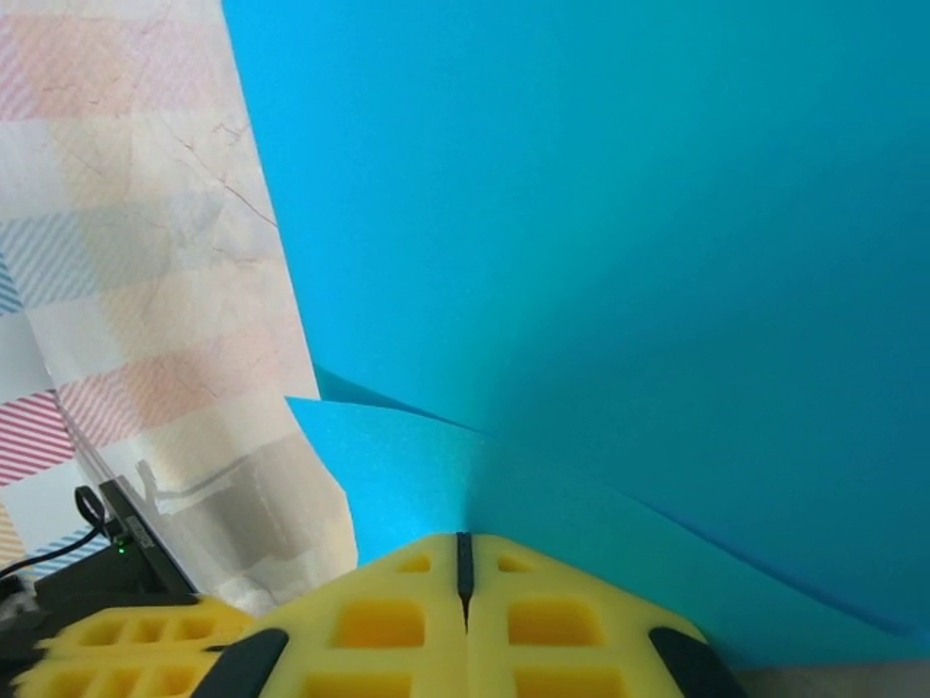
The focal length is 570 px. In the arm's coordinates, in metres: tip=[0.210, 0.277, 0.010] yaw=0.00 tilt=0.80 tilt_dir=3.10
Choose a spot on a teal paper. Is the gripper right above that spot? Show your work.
Teal paper: at (615, 239)
Going straight down, the gripper lands at: (477, 559)
Offset right in the image ~ 0.020 m
Offset up in the image ~ 0.057 m
Image right, in the arm's axes = (cos(yaw), sin(yaw)) = (cos(0.00), sin(0.00)) = (1.000, 0.000)
Image up, in the arm's axes = (-sin(yaw), cos(yaw)) = (0.000, 1.000)
Move = offset right * image right + offset up * image up = 0.020 * (1.000, 0.000) + 0.057 * (0.000, 1.000) = (0.020, 0.057) m
New position = tip + move = (0.210, 0.277) + (0.020, 0.057) = (0.230, 0.334) m
Length of the move = sqrt(0.020**2 + 0.057**2) = 0.060 m
Lined up (within 0.02 m)? 0.060 >= 0.02, so no
